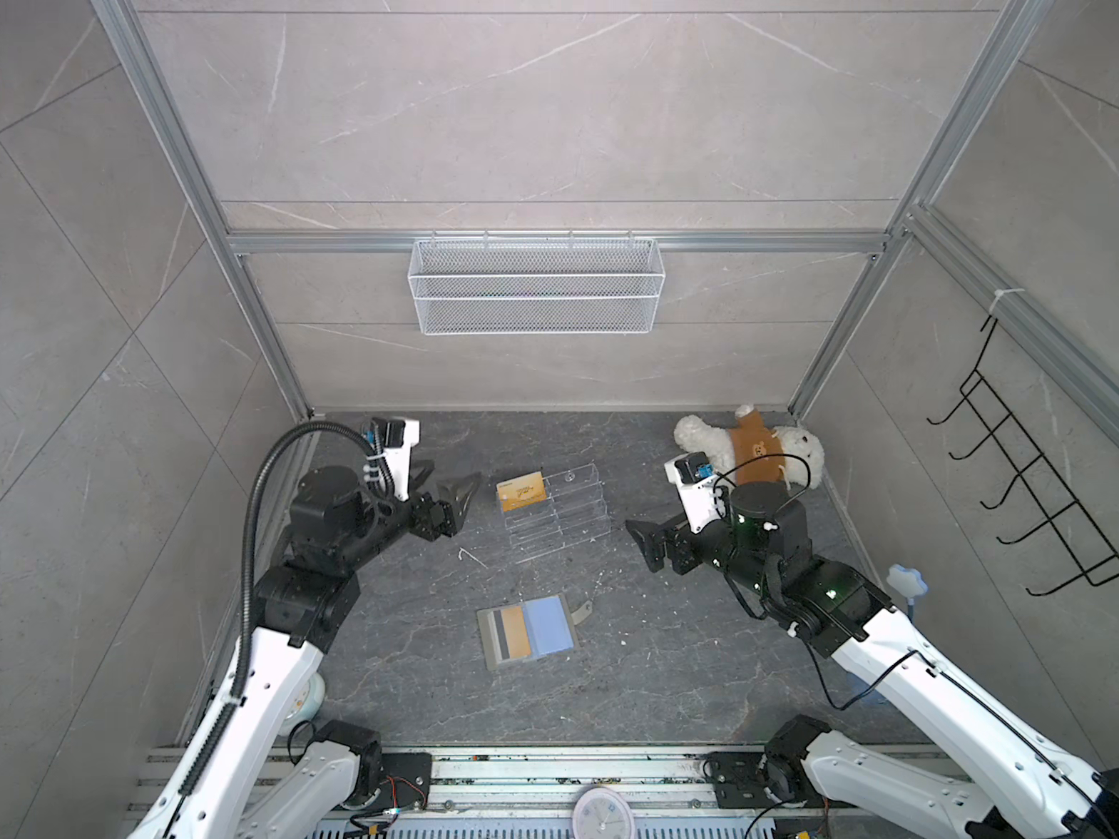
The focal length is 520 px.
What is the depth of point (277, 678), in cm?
44.1
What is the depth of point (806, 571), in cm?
54.9
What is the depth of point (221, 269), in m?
0.949
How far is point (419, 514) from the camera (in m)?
0.592
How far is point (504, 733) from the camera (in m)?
0.796
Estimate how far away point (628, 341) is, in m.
1.133
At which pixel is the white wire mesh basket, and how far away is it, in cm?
(476, 293), 90.0 cm
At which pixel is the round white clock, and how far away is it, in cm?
(603, 819), 70.2 cm
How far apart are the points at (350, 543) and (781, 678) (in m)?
0.725
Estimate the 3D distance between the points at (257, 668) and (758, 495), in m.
0.504
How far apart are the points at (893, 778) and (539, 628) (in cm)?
50.2
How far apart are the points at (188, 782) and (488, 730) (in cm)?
48.6
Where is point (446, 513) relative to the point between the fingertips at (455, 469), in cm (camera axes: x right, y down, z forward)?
0.1, 4.7, -8.7
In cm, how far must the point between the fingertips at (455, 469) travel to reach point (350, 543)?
18.3
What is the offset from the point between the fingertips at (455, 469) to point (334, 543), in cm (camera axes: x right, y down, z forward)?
-9.3, 6.7, -17.6
